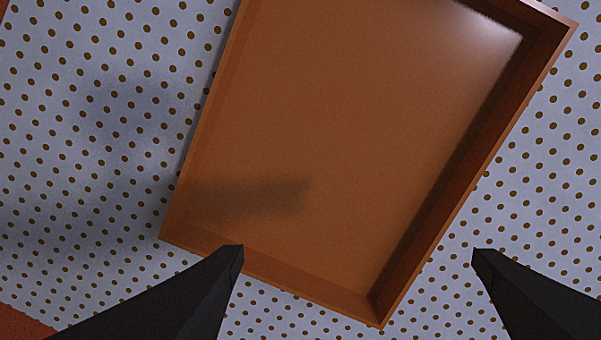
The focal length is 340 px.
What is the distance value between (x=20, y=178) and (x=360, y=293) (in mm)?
304

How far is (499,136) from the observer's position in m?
0.220

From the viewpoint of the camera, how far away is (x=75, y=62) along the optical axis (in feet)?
0.873

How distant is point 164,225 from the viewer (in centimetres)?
26.6

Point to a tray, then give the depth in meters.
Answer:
(356, 117), 0.253 meters

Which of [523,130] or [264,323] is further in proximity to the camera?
[264,323]

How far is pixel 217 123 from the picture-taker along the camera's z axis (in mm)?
267

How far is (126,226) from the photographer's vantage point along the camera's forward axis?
12.12 inches

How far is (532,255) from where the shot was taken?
0.277m

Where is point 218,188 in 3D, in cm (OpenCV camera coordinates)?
(-6.6, 1.5, 28.4)

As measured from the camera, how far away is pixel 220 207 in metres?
0.289

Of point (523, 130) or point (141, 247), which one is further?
point (141, 247)

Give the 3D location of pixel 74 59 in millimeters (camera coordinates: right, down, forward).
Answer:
(-167, -83, 266)

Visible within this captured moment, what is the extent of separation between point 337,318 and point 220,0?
0.921 ft

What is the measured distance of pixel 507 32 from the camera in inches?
8.80

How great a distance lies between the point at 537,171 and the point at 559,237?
0.064m

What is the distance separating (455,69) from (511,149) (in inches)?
3.09
